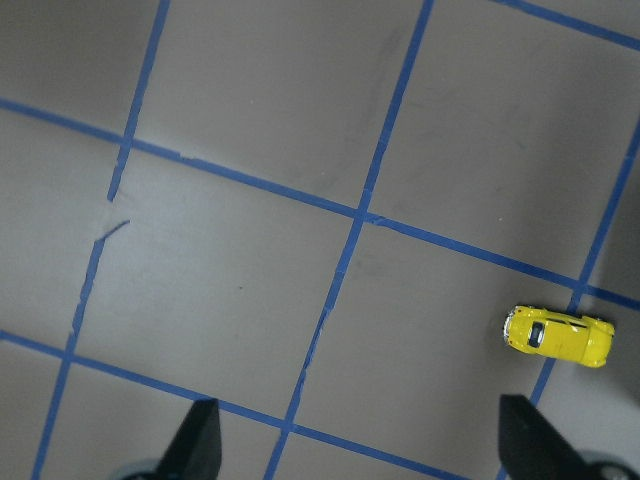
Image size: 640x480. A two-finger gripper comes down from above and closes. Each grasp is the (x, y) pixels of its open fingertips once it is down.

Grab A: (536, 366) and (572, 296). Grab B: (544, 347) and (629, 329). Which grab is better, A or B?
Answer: A

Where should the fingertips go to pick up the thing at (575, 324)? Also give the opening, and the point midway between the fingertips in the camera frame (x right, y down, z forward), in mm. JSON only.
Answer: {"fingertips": [[547, 360], [561, 302]], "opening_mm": 62, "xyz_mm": [234, 97, 473]}

